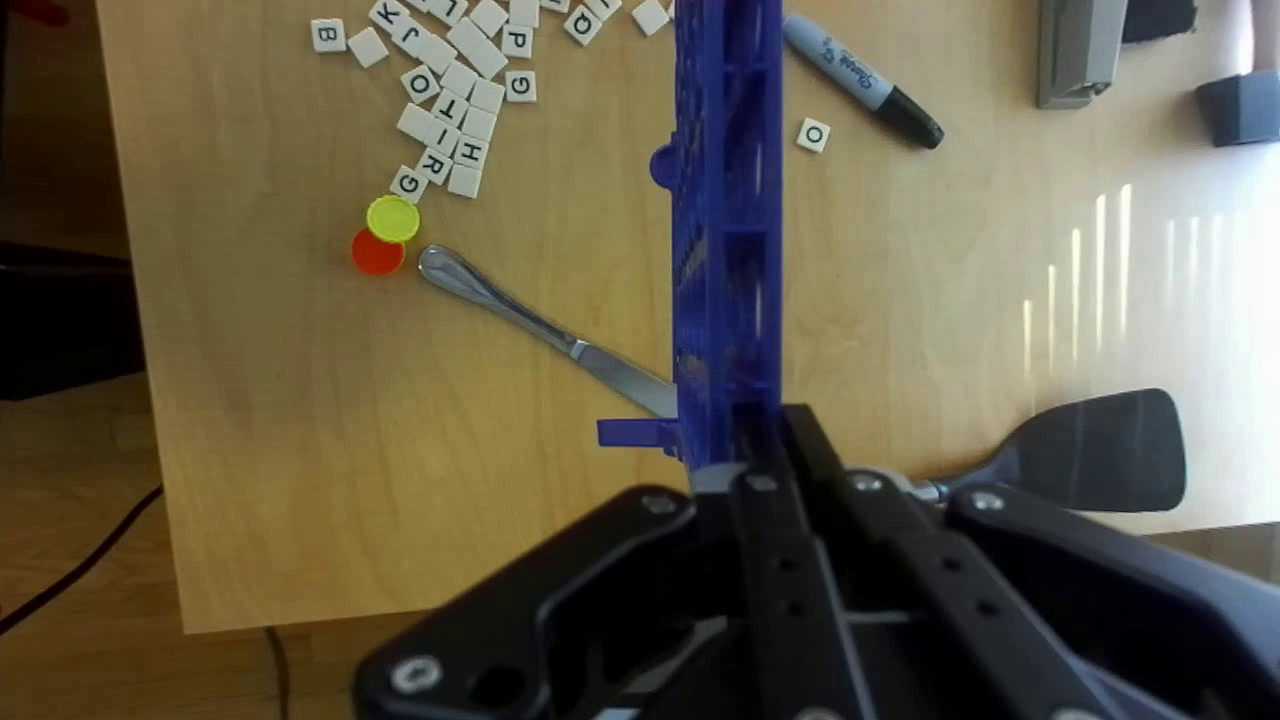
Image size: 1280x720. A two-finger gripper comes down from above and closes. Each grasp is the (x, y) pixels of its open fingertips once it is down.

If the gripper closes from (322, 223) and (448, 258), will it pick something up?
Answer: Yes

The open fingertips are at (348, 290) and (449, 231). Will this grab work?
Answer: No

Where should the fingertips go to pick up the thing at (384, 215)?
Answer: [[348, 218], [425, 255]]

